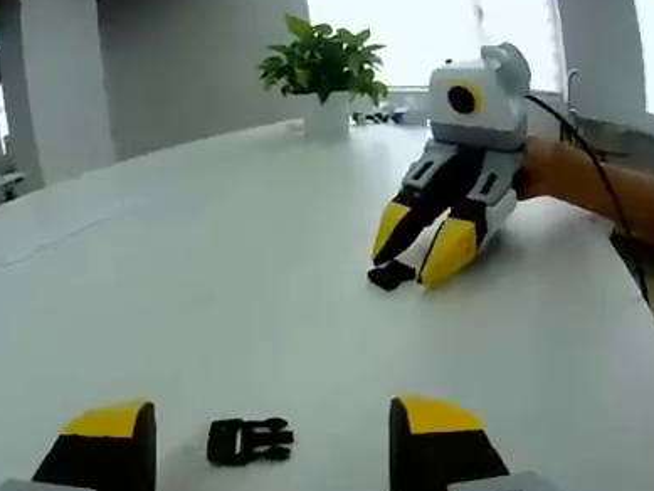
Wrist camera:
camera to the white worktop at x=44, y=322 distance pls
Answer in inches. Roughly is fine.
Approx. 7 in
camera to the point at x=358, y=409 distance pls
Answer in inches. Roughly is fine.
Approx. 5 in
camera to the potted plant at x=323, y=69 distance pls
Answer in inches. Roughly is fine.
Approx. 35 in
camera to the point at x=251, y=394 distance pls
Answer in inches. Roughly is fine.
Approx. 6 in
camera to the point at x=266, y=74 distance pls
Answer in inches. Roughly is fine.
Approx. 39 in
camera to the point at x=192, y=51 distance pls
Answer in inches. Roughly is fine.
Approx. 101 in
